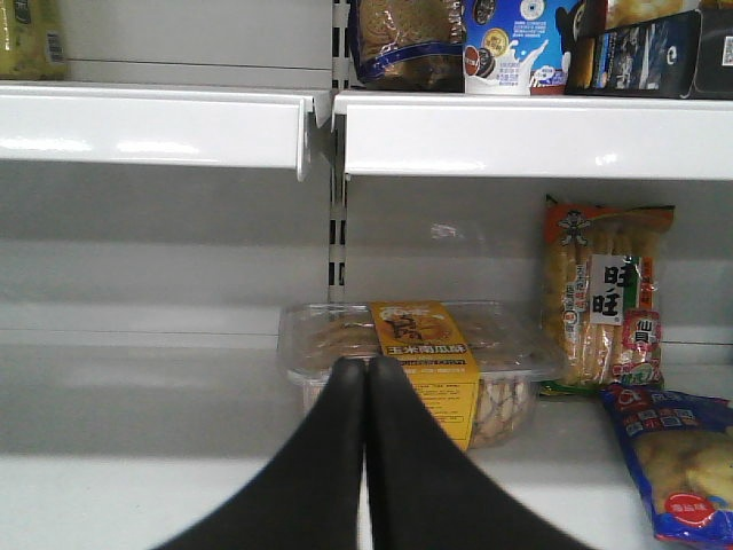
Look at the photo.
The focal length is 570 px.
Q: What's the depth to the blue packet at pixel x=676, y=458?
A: 42.9 cm
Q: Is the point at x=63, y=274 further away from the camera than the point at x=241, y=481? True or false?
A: true
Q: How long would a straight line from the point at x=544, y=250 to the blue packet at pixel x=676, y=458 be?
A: 25.7 cm
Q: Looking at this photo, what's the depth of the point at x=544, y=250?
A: 62.7 cm
